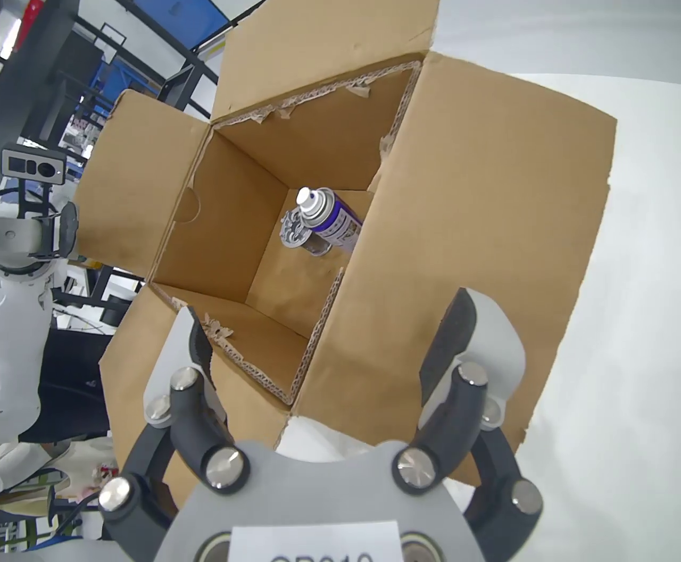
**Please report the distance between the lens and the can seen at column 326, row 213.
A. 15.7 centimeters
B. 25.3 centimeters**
B

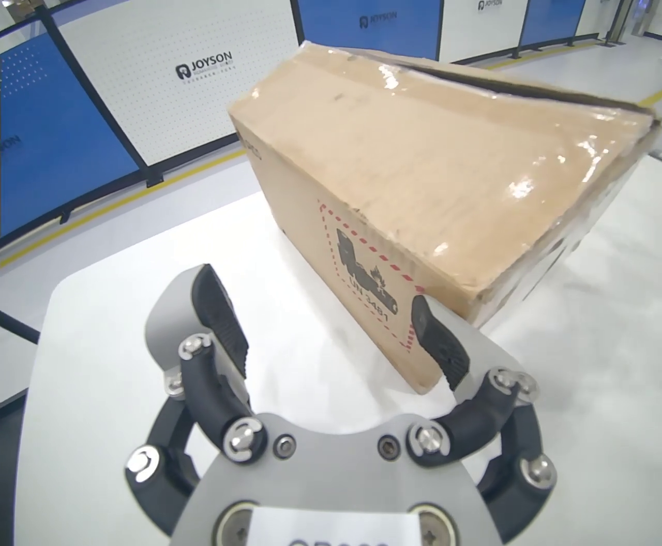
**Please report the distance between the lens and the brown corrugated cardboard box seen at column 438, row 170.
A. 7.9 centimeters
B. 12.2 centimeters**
B

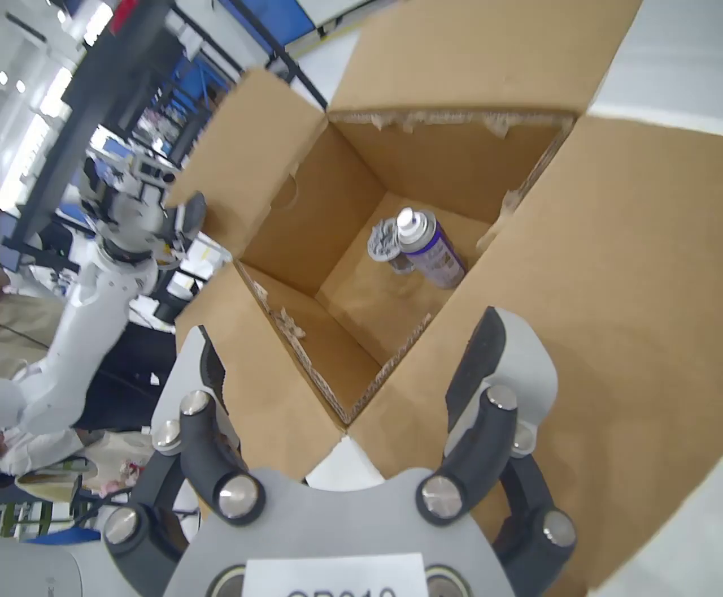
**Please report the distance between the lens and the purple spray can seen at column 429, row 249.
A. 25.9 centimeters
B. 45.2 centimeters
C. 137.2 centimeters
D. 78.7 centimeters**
A

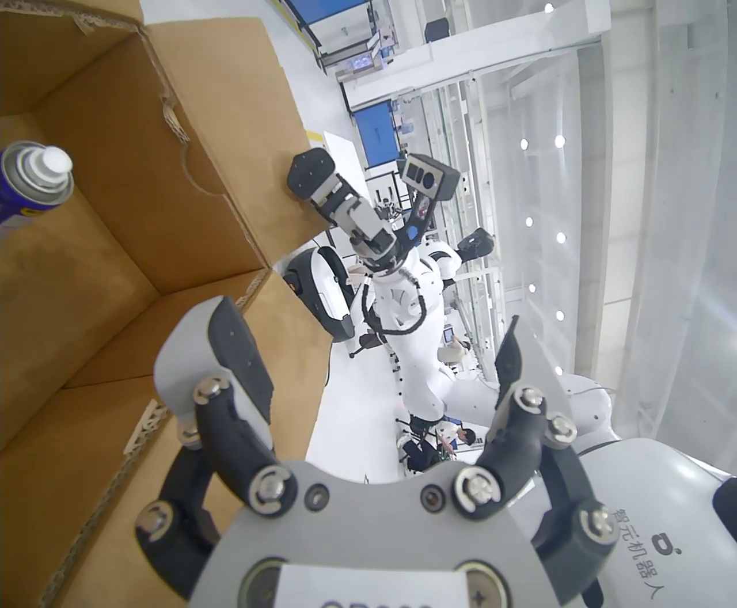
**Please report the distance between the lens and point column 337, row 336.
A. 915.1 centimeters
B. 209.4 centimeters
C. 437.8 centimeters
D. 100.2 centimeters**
B

